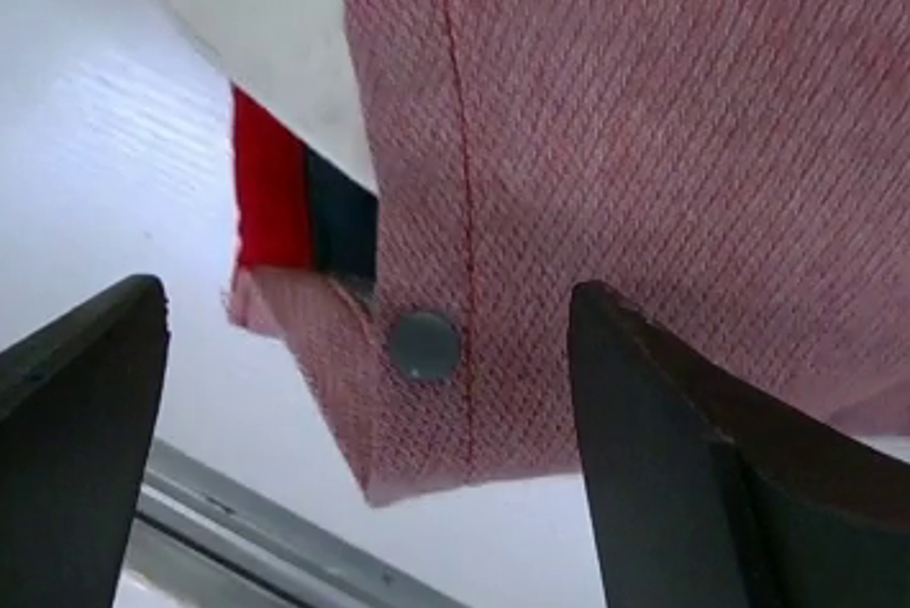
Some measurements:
As far as I can tell, the grey snap button is 16.9 cm from the camera.
The width across the grey snap button works out to 1.2 cm.
